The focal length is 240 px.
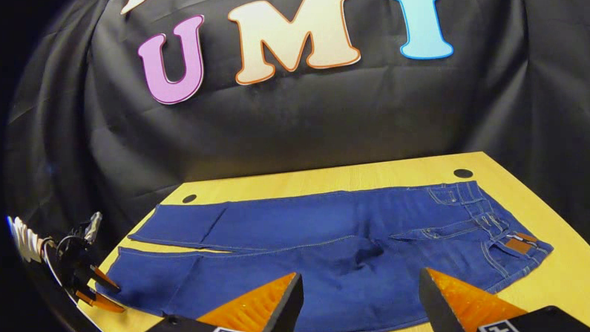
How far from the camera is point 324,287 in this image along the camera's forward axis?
1.045 ft

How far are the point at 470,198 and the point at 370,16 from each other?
64.7 cm

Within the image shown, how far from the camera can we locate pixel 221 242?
0.484 meters

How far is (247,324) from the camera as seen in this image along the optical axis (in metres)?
0.084

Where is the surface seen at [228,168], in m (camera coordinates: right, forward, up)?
(-0.237, 0.824, -0.010)

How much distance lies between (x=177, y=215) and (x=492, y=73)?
1.167m

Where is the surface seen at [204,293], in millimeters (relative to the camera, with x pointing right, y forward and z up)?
(-174, 336, -237)

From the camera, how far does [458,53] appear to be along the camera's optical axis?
1.805ft

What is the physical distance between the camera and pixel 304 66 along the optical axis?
64.5 cm

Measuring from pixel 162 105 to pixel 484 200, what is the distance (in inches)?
40.50

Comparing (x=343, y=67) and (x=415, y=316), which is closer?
(x=415, y=316)

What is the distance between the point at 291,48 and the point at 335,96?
0.215 m

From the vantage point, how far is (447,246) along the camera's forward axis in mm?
323

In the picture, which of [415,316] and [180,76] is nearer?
[415,316]

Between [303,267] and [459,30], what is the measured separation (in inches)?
34.36

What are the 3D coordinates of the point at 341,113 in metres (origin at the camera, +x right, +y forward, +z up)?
(0.135, 0.691, 0.181)

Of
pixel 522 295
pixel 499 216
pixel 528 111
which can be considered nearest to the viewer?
pixel 522 295

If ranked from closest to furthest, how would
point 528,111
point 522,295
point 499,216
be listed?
1. point 522,295
2. point 499,216
3. point 528,111

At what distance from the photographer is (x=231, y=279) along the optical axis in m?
0.365

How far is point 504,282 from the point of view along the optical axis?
0.664 feet

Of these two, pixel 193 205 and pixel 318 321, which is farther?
pixel 193 205

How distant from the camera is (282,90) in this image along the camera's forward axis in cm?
68.4

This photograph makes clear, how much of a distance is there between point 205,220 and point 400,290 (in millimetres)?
498
